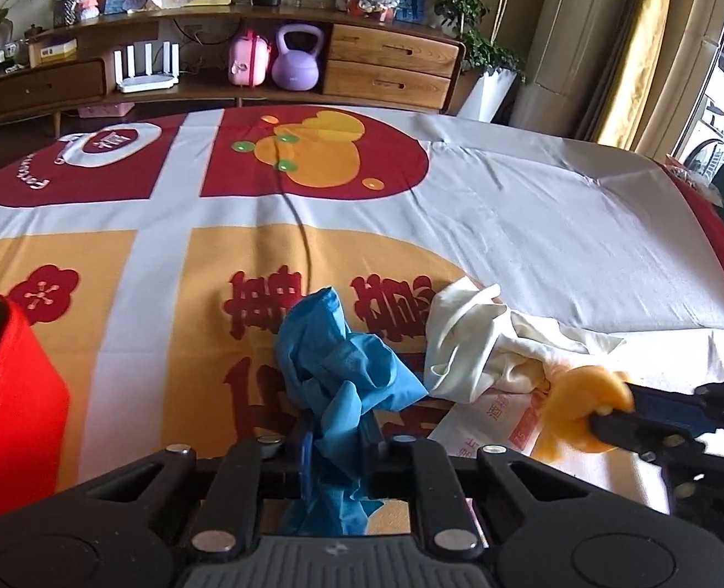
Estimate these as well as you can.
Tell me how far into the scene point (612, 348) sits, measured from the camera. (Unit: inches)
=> 9.1 inches, roughly.
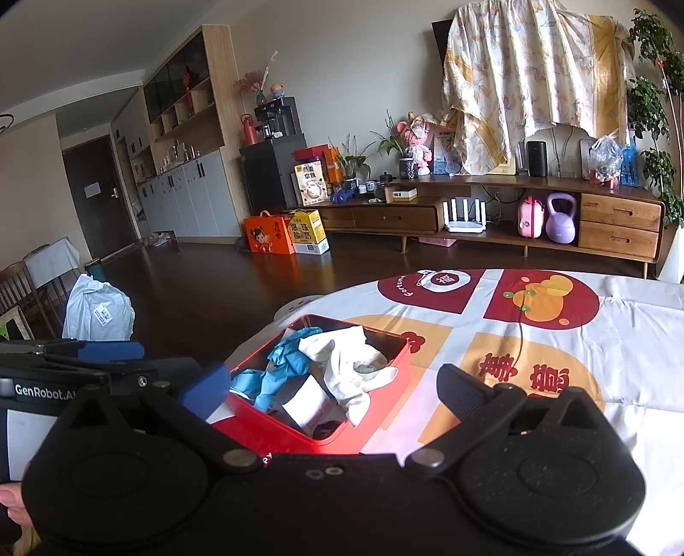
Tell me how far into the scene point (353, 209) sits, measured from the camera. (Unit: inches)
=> 82.4 inches, roughly.
